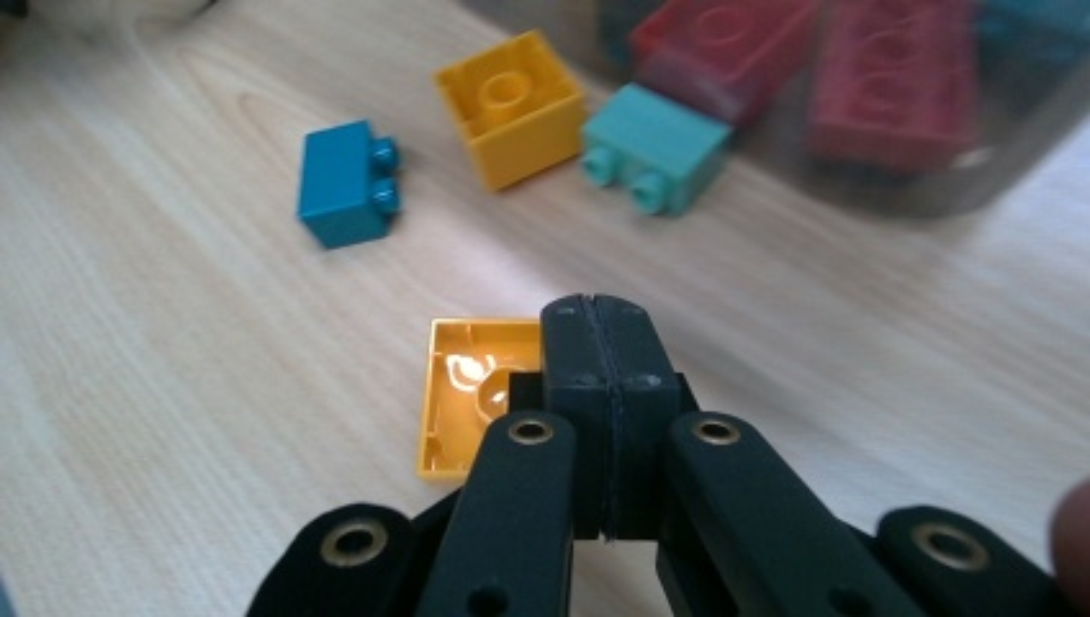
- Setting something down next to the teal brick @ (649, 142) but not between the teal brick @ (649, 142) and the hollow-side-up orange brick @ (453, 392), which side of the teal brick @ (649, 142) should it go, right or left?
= right
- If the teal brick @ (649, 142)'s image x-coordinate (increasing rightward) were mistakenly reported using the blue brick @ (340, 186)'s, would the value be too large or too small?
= too small
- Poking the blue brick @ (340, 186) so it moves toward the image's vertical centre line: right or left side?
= left
